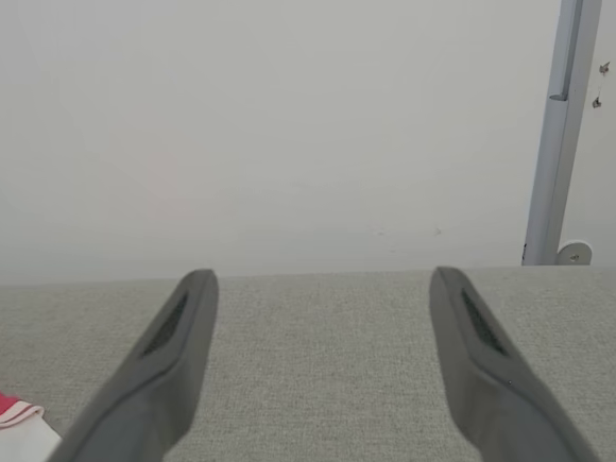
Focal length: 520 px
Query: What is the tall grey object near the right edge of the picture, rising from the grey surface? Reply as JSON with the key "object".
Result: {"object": "metal post"}
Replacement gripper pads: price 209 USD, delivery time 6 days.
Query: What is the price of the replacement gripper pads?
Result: 209 USD
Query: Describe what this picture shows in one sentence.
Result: Two dark gripper fingers reach over a speckled grey surface in front of a pale wall, with a grey post at the right and a bit of red and white cloth at the lower left.
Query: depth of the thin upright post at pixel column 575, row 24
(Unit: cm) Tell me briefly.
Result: Roughly 55.0 cm.
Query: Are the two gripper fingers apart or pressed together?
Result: Apart
